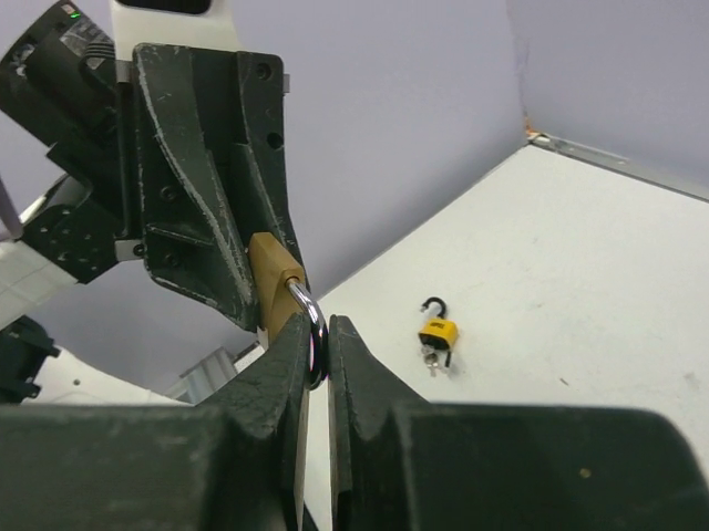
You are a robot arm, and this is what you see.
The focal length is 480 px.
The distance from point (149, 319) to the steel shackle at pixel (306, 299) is 70.2 cm.
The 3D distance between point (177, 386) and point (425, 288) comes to 46.6 cm.
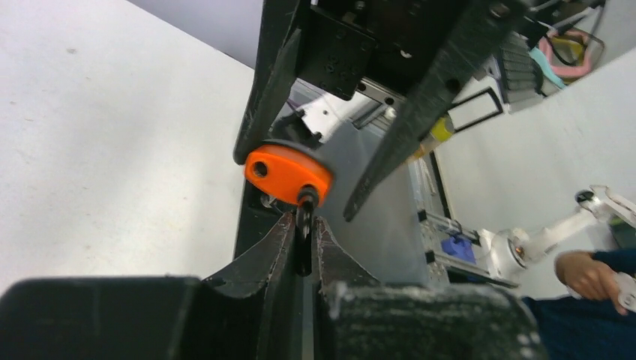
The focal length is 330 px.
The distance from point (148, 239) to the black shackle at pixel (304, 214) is 39.7 cm.
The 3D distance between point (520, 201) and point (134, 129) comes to 235.5 cm.
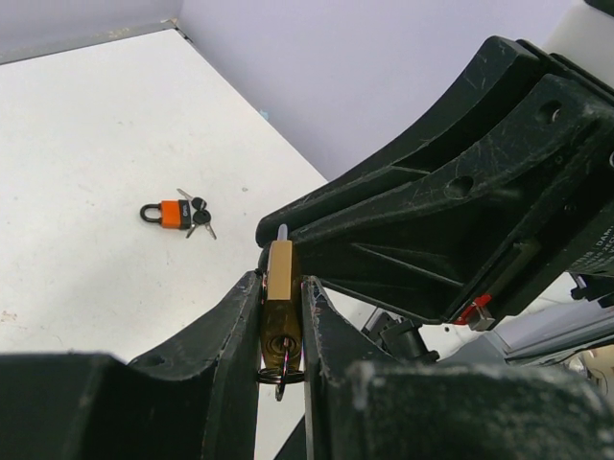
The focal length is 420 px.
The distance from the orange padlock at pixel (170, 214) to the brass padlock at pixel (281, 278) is 53.1 cm.
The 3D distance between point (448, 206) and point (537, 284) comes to 4.9 cm.
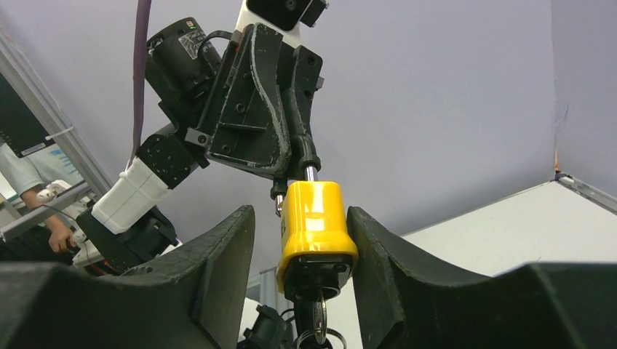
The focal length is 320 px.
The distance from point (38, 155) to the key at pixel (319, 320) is 200.0 cm.
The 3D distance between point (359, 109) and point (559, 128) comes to 50.5 cm.
